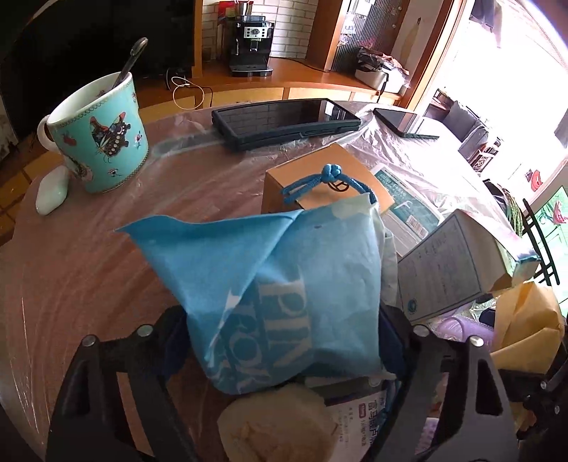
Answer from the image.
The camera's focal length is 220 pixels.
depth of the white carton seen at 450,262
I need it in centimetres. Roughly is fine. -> 8
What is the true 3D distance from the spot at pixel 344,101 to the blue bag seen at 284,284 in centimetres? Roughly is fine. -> 31
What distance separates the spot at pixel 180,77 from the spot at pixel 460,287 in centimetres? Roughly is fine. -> 125
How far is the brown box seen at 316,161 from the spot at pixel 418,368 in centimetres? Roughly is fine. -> 11
